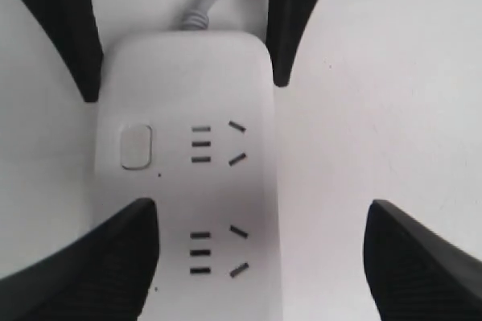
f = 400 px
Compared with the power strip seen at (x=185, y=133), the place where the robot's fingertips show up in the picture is lower.
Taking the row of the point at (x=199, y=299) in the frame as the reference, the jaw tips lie above it.
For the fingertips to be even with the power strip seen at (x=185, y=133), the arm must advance 4.8 cm.
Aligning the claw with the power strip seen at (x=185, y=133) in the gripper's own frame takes 2.9 cm left and 2.0 cm up.
